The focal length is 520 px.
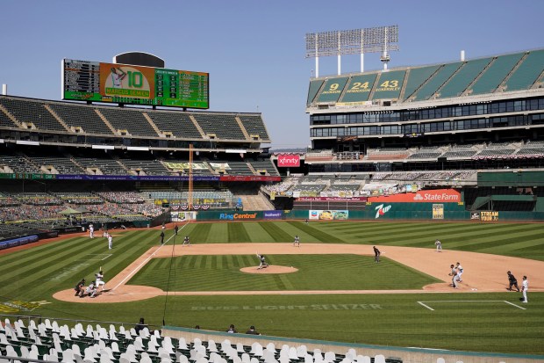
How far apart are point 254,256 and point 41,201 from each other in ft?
125

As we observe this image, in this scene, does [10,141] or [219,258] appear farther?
[10,141]

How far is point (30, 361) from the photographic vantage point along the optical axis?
813 cm

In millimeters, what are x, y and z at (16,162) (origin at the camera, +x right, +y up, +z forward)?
(-35868, 2707, 73250)

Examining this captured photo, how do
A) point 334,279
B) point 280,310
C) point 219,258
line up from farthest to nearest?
point 219,258
point 334,279
point 280,310

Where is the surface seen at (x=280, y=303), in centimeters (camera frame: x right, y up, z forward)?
(42, -615, 2636)

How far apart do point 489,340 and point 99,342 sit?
45.4 feet

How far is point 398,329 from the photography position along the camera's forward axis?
21.3 metres

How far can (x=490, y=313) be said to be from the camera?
23703 millimetres

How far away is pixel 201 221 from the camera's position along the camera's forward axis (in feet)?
258

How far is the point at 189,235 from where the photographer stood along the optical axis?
5831 cm

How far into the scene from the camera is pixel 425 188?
79938 millimetres

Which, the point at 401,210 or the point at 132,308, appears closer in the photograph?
the point at 132,308

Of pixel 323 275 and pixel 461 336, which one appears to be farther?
pixel 323 275

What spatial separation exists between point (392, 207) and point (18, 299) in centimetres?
5752

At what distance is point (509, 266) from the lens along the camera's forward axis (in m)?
36.7

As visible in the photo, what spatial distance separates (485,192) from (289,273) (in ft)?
170

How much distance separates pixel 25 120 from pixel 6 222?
27.0 metres

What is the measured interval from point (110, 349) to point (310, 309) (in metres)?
12.6

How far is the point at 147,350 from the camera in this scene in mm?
15250

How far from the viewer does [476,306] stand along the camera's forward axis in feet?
82.4

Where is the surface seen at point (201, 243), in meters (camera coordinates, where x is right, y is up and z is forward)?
(-7.11, -6.18, 52.56)

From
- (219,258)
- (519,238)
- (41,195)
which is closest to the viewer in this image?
(219,258)
